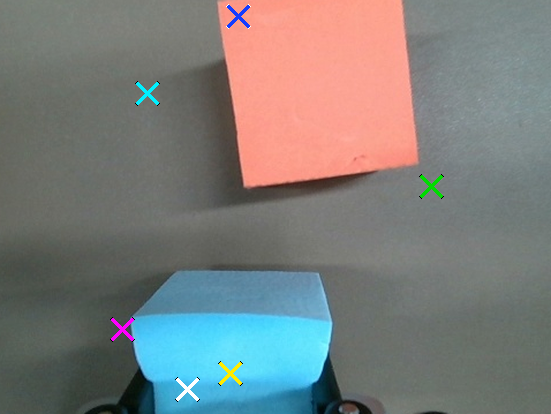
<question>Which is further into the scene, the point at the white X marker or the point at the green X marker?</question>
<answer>The point at the green X marker is farther.</answer>
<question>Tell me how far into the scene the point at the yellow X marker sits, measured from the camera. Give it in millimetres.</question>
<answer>Roughly 134 millimetres.</answer>
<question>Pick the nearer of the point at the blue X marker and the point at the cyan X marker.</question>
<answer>The point at the blue X marker is closer to the camera.</answer>
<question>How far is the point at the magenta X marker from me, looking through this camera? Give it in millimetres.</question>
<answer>Roughly 211 millimetres from the viewpoint.</answer>
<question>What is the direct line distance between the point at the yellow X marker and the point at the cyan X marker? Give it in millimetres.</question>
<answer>Looks like 134 millimetres.</answer>
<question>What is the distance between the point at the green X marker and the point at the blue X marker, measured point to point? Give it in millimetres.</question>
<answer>I get 117 millimetres.</answer>
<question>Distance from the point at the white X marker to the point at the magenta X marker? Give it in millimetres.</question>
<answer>89 millimetres</answer>
